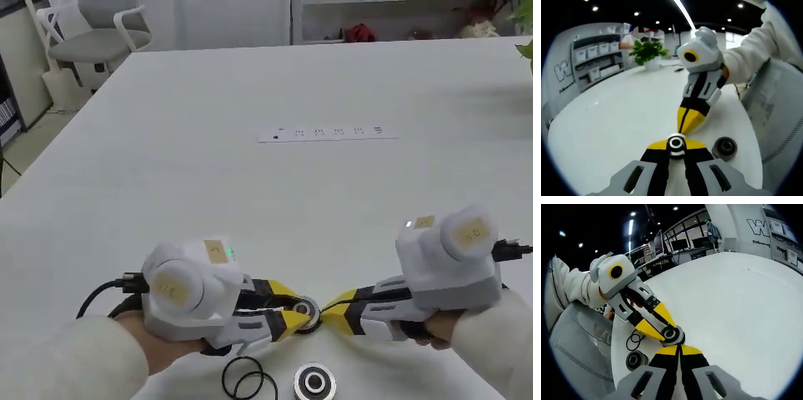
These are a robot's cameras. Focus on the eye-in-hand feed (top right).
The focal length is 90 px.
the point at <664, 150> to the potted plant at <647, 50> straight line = 29.1 in
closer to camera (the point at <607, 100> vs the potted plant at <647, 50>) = the point at <607, 100>
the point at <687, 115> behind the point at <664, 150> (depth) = 2.4 in
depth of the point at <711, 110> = 8.3 in
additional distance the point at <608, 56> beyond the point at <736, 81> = 61.7 in
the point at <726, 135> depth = 5.5 in
